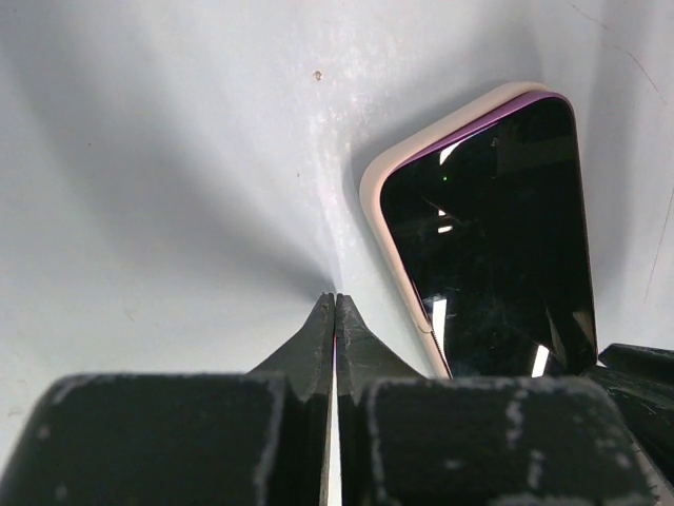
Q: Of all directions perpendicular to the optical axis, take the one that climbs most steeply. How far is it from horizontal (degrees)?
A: 30 deg
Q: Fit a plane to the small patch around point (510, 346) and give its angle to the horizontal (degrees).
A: 3 deg
